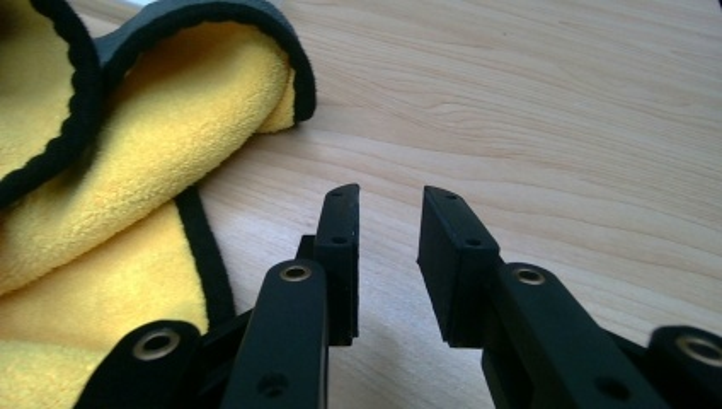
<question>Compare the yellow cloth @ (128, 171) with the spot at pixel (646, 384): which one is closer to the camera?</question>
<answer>The spot at pixel (646, 384) is in front.</answer>
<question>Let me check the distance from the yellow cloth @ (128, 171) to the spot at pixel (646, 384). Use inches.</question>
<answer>I'd say 6.0 in.</answer>
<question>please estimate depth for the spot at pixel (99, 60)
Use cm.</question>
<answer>Estimated at 13.0 cm.</answer>
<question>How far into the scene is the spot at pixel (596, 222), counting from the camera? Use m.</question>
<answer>Roughly 0.162 m.</answer>
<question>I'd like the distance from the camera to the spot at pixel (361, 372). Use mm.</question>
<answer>Close to 120 mm.</answer>
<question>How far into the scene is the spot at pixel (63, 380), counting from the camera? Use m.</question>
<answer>Approximately 0.110 m.</answer>
